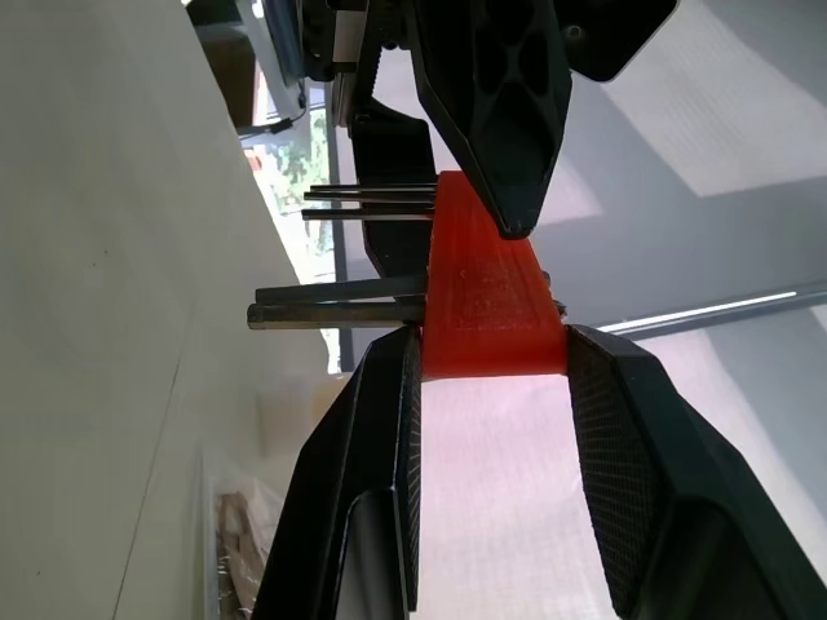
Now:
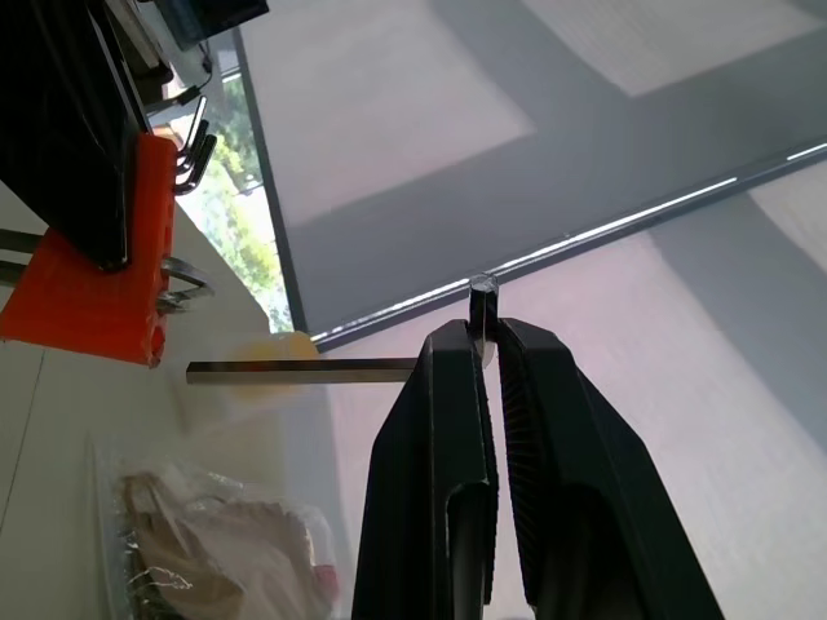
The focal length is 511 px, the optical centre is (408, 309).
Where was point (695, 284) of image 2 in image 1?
[748, 390]
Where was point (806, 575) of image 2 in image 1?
out of view
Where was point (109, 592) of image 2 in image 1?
[205, 609]
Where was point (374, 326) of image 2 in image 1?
hidden
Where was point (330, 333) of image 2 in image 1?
hidden
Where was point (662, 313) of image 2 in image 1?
[712, 412]
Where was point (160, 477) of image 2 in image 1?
[248, 501]
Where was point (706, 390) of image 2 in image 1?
hidden
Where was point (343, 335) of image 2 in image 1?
hidden
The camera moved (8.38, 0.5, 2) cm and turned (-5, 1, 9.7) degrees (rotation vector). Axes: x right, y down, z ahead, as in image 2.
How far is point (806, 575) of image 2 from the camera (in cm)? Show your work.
Same point in image 1: out of view, so can't triangulate
Depth ≈ 58.5 cm
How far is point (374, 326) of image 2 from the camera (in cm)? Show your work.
Same point in image 1: hidden, so can't triangulate
Depth ≈ 91.9 cm
